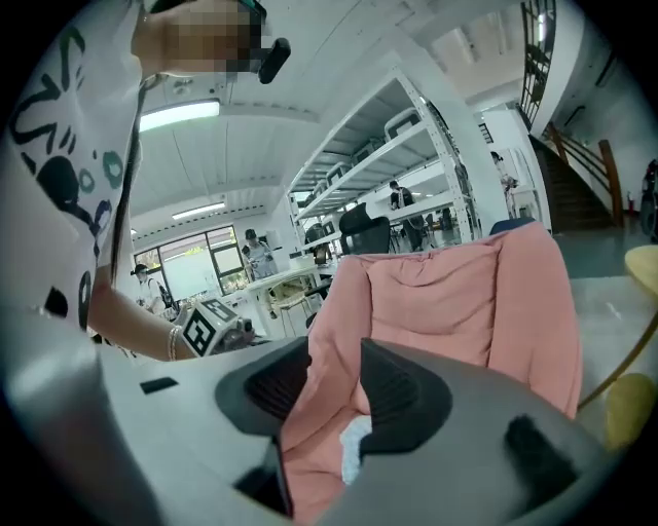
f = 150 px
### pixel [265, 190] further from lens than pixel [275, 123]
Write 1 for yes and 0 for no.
1

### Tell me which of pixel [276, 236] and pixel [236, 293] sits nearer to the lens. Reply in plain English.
When pixel [276, 236] and pixel [236, 293] are compared by distance to the camera, the closer is pixel [236, 293].

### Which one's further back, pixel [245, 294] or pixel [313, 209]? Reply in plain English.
In terms of distance to the camera, between pixel [245, 294] and pixel [313, 209] the larger belongs to pixel [245, 294].

